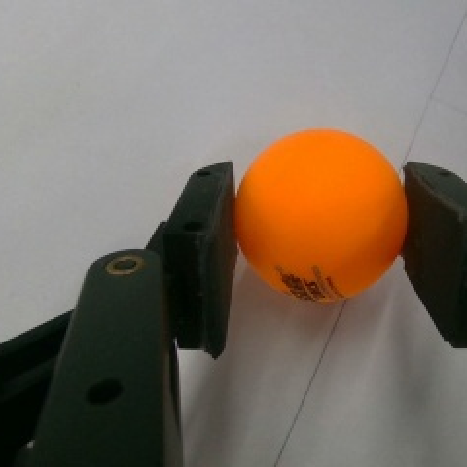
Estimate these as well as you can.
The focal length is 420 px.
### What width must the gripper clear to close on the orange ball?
Somewhere near 0.036 m.

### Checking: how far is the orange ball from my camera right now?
Close to 0.077 m.

